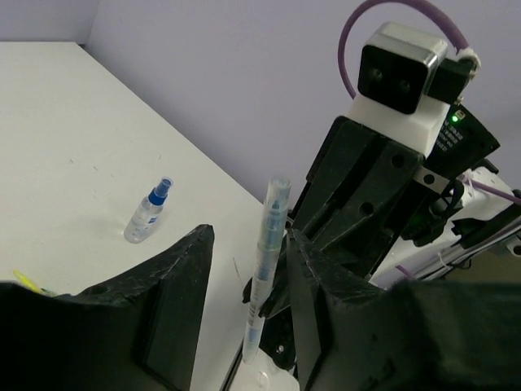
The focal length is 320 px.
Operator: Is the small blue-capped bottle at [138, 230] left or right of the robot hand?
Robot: left
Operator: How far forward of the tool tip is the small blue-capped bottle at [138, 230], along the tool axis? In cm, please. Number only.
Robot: 18.1
